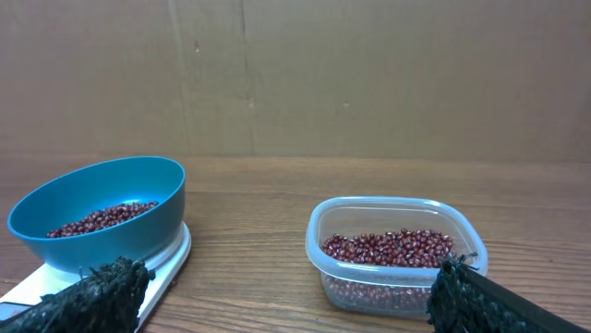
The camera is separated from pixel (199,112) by 25.1 inches.
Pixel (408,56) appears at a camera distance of 21.1 inches.
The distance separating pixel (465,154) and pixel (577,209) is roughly 7.6 inches.
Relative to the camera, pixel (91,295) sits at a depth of 2.7 inches.
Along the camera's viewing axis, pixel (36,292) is 12.0 inches out.
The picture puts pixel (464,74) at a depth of 21.0 inches.
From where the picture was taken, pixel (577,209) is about 17.2 inches away.
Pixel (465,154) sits 23.3 inches from the camera.
